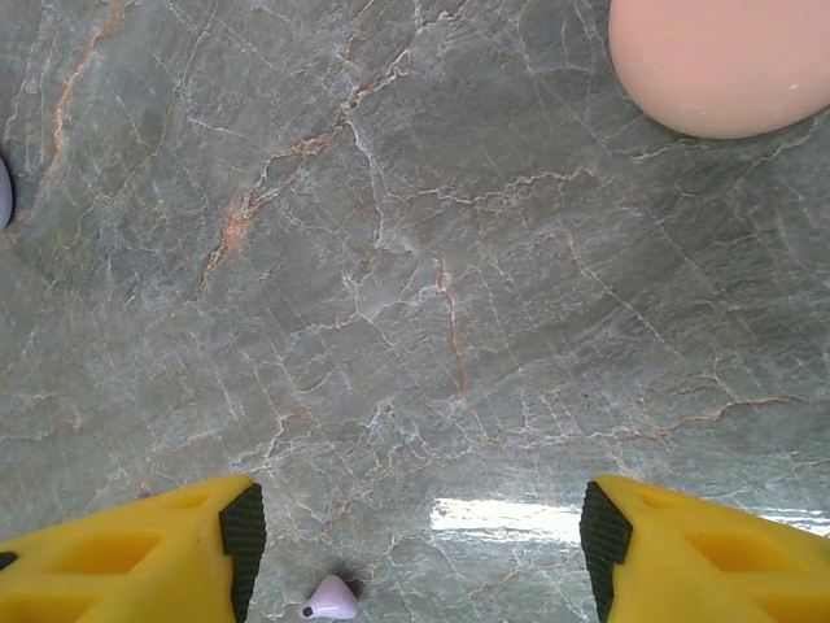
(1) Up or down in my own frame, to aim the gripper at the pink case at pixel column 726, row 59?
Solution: up
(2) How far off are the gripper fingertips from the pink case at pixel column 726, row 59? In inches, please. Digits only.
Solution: 3.9
